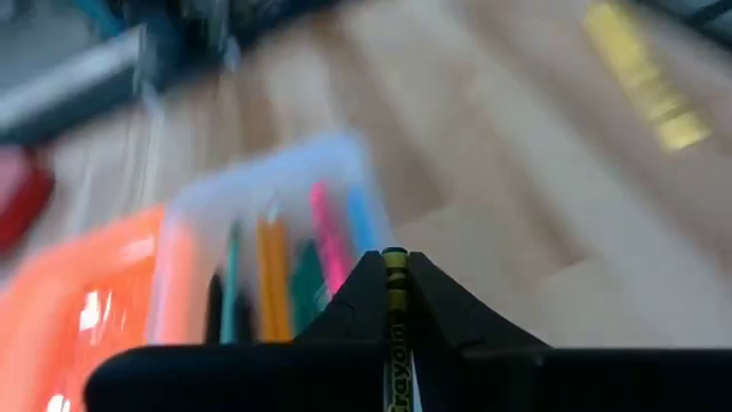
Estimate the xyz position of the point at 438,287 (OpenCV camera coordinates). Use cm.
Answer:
(1.5, 1.7, 8.2)

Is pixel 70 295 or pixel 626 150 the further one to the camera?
pixel 70 295

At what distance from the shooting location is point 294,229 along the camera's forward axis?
240mm

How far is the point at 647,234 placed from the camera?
0.567 feet

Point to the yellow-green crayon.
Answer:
(394, 300)

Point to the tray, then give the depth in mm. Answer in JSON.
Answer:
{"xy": [286, 263], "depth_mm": 227}

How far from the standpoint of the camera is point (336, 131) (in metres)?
0.28

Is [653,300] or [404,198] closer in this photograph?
[653,300]

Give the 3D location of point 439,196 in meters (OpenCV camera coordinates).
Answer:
(0.042, -0.008, 0.221)

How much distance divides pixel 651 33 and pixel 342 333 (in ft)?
0.95

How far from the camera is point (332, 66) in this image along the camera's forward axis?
32.9cm

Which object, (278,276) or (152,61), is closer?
(278,276)

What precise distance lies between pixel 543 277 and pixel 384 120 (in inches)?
6.02

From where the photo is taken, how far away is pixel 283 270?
224 millimetres

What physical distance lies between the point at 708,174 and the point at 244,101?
1.105ft

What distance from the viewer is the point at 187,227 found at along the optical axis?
272mm

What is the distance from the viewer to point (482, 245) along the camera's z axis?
19.6 centimetres

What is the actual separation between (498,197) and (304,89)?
0.650ft

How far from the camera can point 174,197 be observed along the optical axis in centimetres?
29.8
